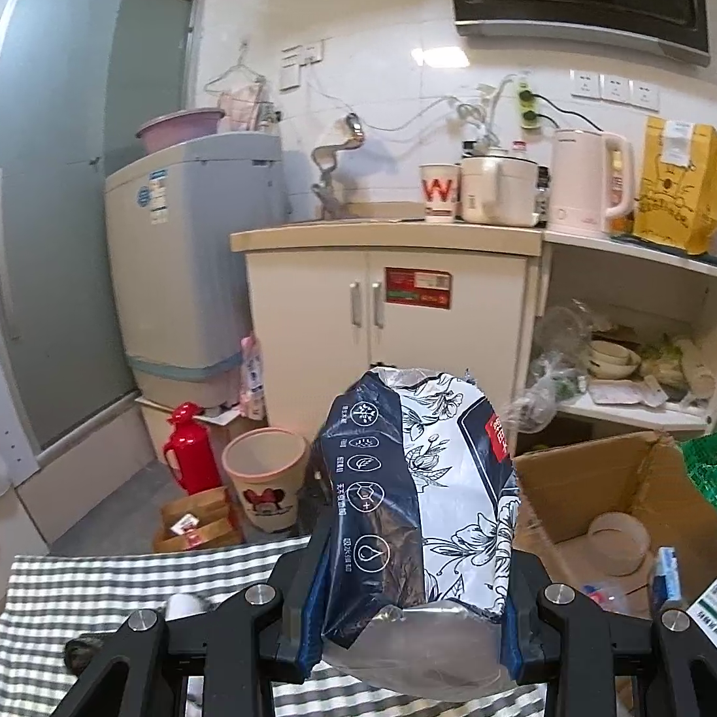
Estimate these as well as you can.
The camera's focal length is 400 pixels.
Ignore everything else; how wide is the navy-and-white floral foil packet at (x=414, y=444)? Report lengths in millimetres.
45 mm

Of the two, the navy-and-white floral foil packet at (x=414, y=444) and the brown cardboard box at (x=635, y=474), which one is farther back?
The brown cardboard box

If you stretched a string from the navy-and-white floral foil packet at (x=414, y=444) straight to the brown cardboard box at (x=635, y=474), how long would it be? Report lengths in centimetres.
42.0 cm

